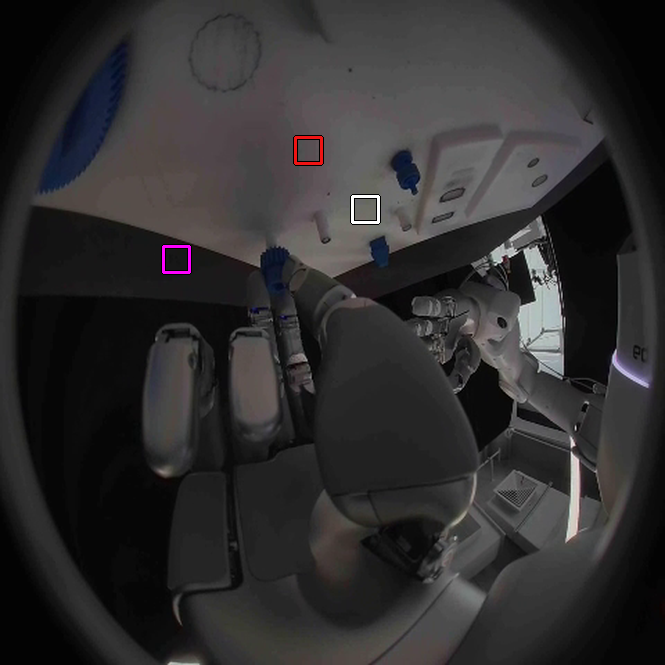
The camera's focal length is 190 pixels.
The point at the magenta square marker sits 4.2 inches from the camera.
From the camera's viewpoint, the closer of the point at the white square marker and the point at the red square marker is the point at the red square marker.
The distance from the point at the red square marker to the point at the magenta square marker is 4.3 inches.
